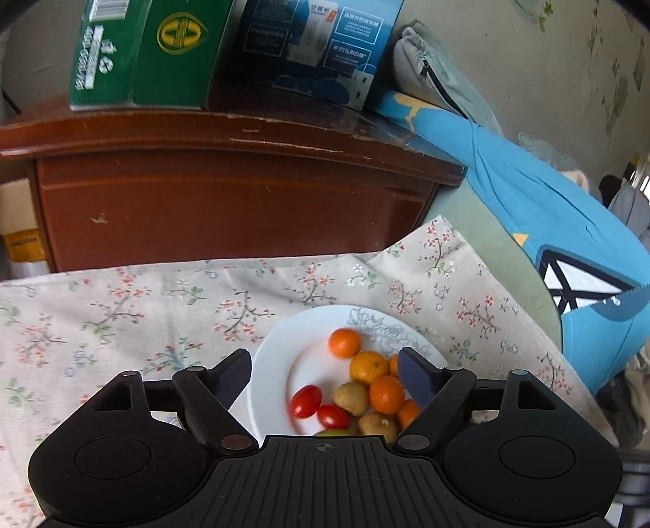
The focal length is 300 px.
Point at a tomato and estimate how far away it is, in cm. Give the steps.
Location: (306, 401)
Edge pixels: (294, 394), (317, 410)
Size in pixels = √((317 − 294)² + (410 − 394)²) = 28 px
Physical size ≈ 2.1 cm
Depth = focal length × physical size ÷ size in pixels = 300 × 2.1 ÷ 28 = 22.5 cm
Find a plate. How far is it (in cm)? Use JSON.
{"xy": [276, 358], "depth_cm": 24.4}
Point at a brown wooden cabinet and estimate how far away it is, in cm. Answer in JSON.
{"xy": [228, 203], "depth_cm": 26.4}
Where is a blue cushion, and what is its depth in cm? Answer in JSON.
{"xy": [549, 219], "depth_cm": 25.3}
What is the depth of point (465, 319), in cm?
33.8
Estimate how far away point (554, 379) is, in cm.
24.4
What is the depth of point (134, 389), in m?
0.077
